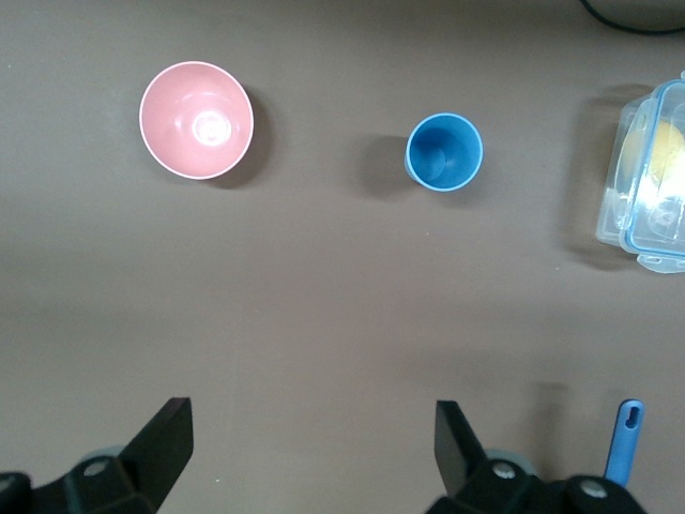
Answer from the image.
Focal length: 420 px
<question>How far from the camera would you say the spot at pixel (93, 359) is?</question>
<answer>Roughly 58.4 cm from the viewpoint.</answer>
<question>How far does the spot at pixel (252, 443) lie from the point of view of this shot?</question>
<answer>It's 60.5 cm away.</answer>
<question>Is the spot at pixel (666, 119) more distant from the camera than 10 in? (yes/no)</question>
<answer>yes</answer>
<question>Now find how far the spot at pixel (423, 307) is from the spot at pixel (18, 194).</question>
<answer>56.9 cm or so.</answer>
